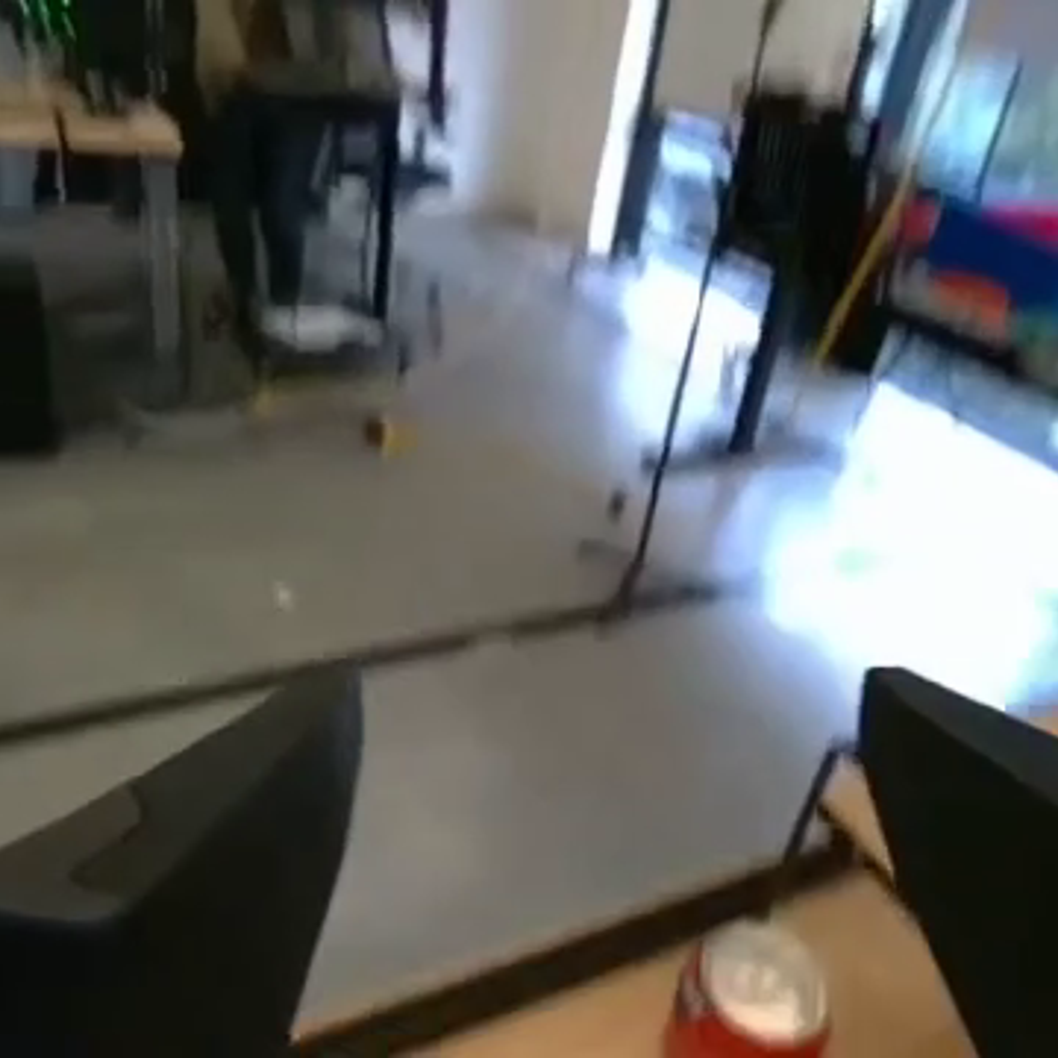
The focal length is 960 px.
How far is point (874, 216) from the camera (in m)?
2.415
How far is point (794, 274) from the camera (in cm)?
251.9
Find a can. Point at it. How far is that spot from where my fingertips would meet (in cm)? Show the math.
Where the fingertips would meet: pixel (608, 705), depth ≈ 11.0 cm
Can: pixel (750, 994), depth ≈ 39.4 cm
Forward = object depth - fingertip depth = 39.4 - 11.0 = 28.4 cm
Right of the fingertips ≈ 8.6 cm
Down from the fingertips ≈ 17.1 cm
Distance = √(forward² + right² + down²) = √(28.4² + 8.6² + 17.1²) = 34.2 cm
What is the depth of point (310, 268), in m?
3.529
